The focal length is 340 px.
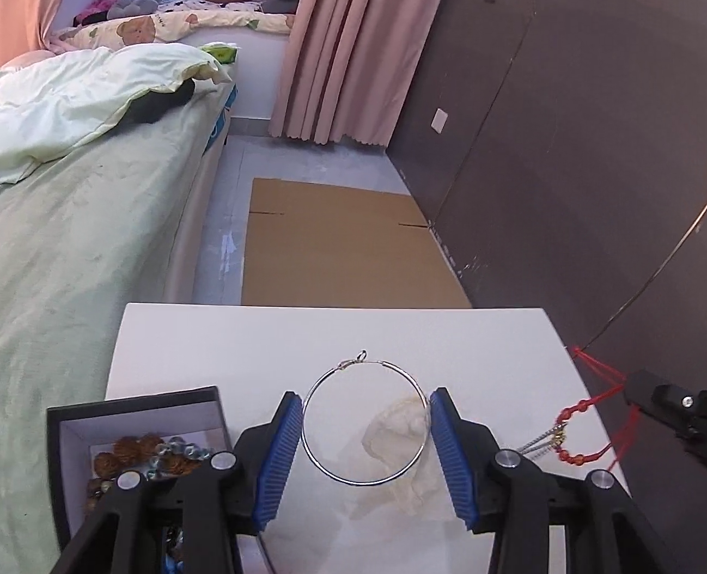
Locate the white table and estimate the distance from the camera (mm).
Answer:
[257,341], 253 mm

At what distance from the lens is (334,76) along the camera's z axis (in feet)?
4.208

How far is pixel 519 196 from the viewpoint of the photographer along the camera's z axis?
84.5 cm

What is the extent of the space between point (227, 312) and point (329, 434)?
129 millimetres

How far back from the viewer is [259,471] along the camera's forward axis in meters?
0.074

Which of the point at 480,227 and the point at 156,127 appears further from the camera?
the point at 480,227

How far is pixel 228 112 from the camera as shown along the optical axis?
107.4 centimetres

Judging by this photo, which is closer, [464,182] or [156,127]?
[156,127]

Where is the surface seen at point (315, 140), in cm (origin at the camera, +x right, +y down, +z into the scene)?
(-19.0, -71.2, 151.6)

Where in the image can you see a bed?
(40, 264)

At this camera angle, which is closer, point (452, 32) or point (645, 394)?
point (645, 394)

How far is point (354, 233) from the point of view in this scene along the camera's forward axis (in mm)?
1154

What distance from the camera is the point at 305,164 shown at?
1.448 metres

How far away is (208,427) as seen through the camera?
169 mm

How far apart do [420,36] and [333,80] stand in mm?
472

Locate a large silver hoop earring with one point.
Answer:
[366,474]

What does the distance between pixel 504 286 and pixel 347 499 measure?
0.856 meters

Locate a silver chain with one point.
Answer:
(538, 447)

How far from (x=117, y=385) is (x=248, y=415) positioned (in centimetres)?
10.3

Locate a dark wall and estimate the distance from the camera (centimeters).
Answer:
[611,156], 54.3 centimeters

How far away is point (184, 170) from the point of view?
49.9 cm

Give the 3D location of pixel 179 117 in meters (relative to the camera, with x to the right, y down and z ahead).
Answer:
(-0.347, -0.342, 0.542)

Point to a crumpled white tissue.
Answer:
(404,460)
